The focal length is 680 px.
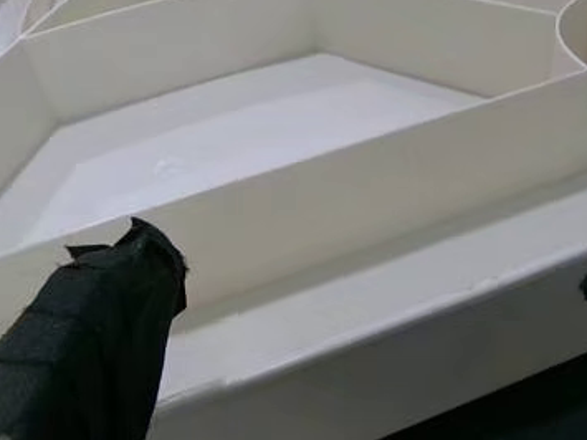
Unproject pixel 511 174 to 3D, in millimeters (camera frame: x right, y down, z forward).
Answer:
(56, -12, 170)

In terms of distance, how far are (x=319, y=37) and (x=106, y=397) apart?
0.203m

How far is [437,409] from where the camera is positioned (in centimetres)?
12.9

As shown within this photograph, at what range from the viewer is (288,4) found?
24.7cm

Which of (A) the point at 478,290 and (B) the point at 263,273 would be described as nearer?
(A) the point at 478,290

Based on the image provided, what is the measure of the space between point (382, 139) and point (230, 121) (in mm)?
97

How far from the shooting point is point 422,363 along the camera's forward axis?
0.117m

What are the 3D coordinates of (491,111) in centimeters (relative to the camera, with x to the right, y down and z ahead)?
(4.7, -2.6, 15.6)

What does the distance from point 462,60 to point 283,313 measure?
110 mm

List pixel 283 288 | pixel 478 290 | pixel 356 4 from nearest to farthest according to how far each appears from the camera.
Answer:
1. pixel 478 290
2. pixel 283 288
3. pixel 356 4

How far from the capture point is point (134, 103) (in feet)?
0.839

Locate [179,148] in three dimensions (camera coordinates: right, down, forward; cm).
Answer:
(-3.8, -2.4, 23.1)

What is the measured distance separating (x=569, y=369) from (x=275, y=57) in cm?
16.6

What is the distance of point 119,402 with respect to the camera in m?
0.080

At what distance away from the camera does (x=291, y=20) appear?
25.1 cm

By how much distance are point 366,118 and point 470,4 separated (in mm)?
49

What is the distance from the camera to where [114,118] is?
0.251m

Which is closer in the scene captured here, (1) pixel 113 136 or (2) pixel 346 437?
(2) pixel 346 437

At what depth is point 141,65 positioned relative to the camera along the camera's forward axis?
0.249 m

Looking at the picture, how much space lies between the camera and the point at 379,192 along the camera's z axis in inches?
6.34

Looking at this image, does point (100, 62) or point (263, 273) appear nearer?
point (263, 273)

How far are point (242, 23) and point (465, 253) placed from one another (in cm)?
13.1

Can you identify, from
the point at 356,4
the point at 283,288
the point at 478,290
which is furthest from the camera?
the point at 356,4
